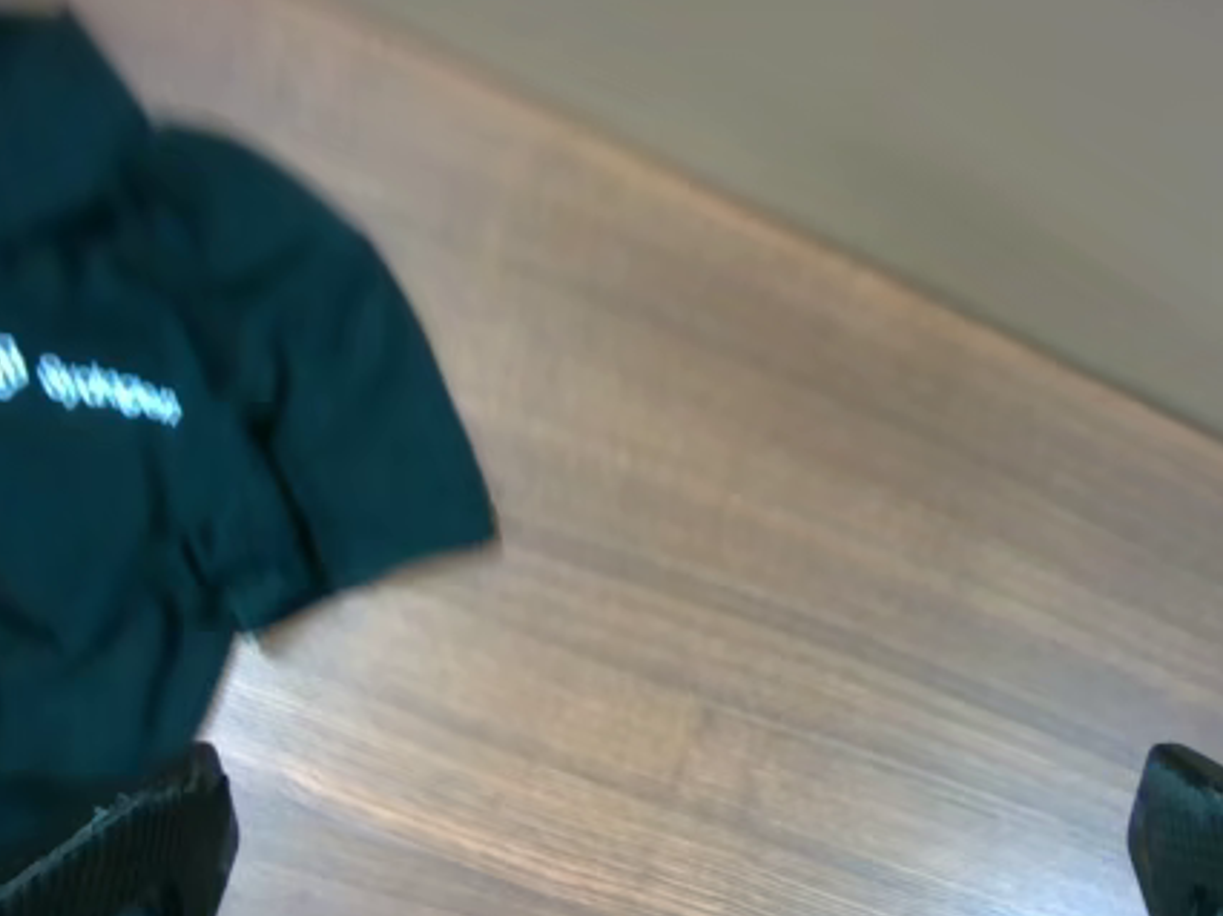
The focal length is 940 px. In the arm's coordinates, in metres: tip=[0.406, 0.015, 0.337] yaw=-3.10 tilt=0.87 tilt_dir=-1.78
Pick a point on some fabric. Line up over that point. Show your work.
Fabric: at (119, 435)
Spot straight below the gripper: (459, 822)
Error right in the picture ~ -0.163 m
Error up in the picture ~ 0.155 m
Picture right, in the arm's axes = (cos(yaw), sin(yaw)) = (cos(-3.10), sin(-3.10)) = (-0.999, -0.042)
Picture up, in the arm's axes = (-sin(yaw), cos(yaw)) = (0.042, -0.999)
Move = error right * picture right + error up * picture up = -0.163 * (-0.999, -0.042) + 0.155 * (0.042, -0.999) = (0.169, -0.148) m
Goal = tip + move = (0.406, 0.015) + (0.169, -0.148) = (0.575, -0.133) m
Distance to move = sqrt(0.169**2 + (-0.148)**2) = 0.225 m
Lined up already (within 0.02 m)? 0.225 >= 0.02, so no
